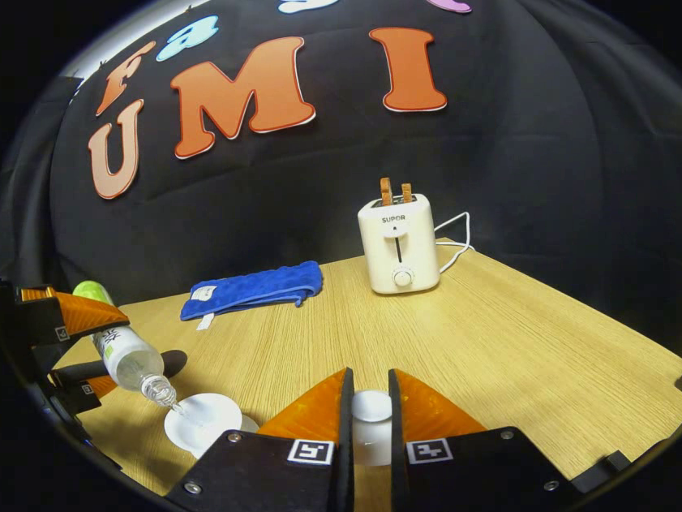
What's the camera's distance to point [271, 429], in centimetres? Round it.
8 centimetres.
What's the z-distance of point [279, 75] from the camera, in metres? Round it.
0.48 metres.
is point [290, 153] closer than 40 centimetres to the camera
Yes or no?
No.
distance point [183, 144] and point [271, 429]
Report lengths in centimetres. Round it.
71 centimetres.
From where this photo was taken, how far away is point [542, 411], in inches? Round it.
5 inches.
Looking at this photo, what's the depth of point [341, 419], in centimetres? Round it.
9 centimetres.
